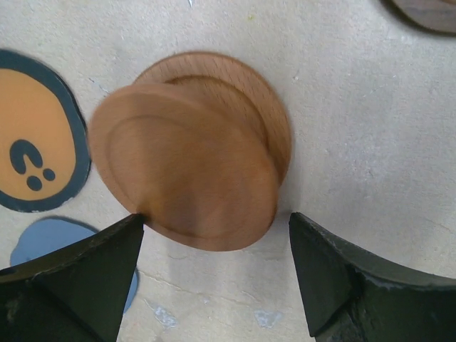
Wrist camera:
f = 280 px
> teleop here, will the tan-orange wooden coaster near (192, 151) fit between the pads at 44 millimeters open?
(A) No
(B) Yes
(A)
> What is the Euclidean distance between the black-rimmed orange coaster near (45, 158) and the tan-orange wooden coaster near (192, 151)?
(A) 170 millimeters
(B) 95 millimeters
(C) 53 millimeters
(B)
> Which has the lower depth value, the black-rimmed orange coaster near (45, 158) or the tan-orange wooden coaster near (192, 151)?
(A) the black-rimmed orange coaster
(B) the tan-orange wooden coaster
(B)
